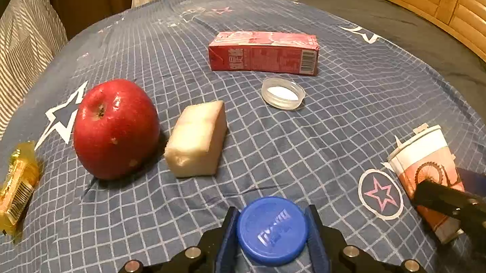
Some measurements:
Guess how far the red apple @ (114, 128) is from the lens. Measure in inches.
4.2 in, roughly.
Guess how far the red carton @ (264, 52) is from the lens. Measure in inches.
8.0 in, roughly.
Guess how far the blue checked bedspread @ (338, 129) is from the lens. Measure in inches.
6.7 in, roughly.
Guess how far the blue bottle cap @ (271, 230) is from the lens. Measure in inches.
3.9 in, roughly.
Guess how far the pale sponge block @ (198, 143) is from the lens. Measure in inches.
4.6 in, roughly.
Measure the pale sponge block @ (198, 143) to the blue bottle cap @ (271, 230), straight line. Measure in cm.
6.5 cm
